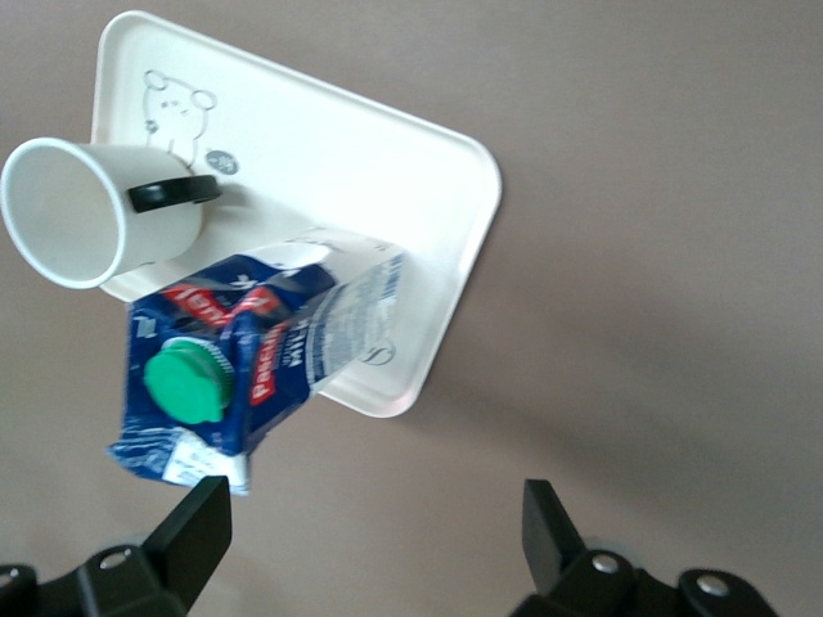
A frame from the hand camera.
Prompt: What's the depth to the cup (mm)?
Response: 377 mm.

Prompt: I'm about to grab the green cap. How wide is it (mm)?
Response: 36 mm.

